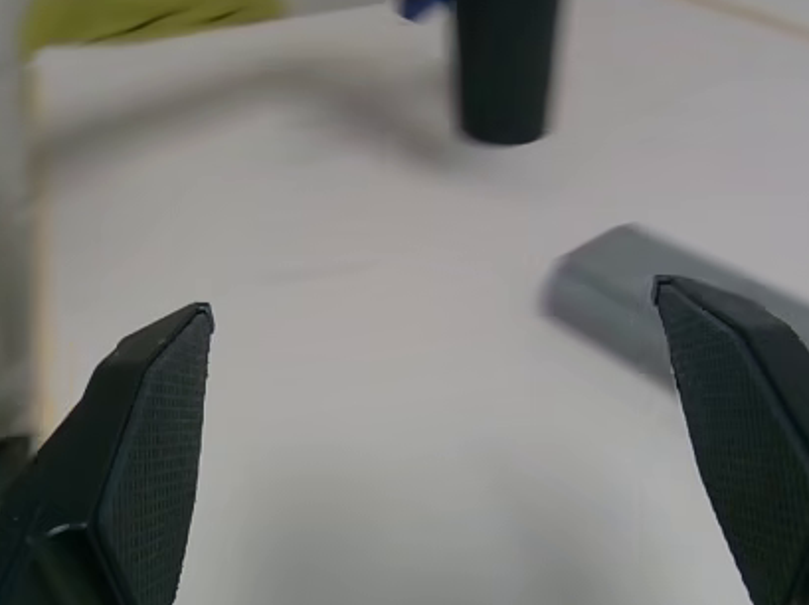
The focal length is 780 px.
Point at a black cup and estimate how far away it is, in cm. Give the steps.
Position in the image: (507, 12)
Endpoints: (456, 27), (554, 41)
Apparent span = sqrt((554 - 456)**2 + (41 - 27)**2) = 99 px
Real span ~ 5.8 cm
Depth = focal length * real span / apparent span = 780 * 5.8 / 99 = 45.7 cm
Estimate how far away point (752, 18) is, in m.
0.667
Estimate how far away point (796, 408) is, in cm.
8.9
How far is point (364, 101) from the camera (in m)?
0.562
